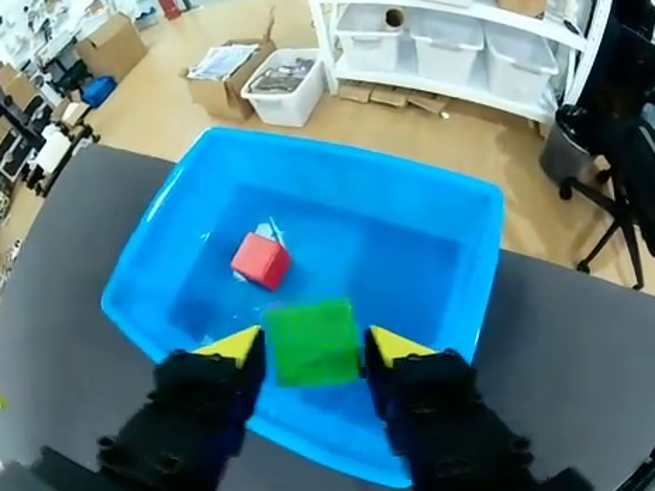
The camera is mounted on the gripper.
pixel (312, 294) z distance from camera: 215 mm
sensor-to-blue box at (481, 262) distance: 133 mm
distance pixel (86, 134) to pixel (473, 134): 2494 mm
